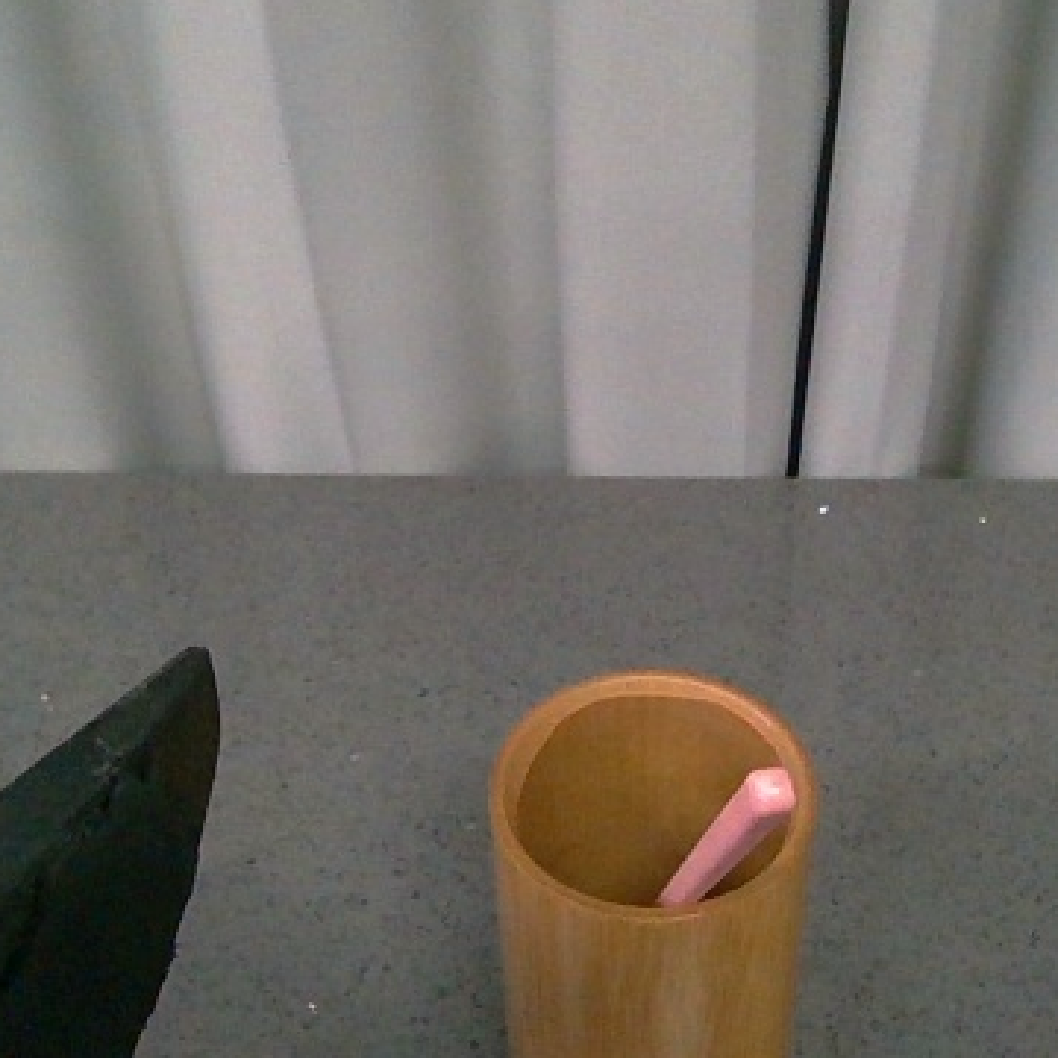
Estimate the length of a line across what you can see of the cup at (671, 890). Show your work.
True size ≈ 7.2 cm
Opposite edges: (498, 890), (803, 890)
Size in the image = 803 - 498 = 305 px
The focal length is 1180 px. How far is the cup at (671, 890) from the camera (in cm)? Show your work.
Depth = focal length * true size / size in the image = 1180 * 7.2 / 305 = 27.9 cm
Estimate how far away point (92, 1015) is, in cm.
8.1
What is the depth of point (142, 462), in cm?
68.8
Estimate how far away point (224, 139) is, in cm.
56.3
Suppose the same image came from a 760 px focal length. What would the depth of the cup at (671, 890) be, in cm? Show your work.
Depth = focal length * true size / size in the image = 760 * 7.2 / 305 = 17.9 cm
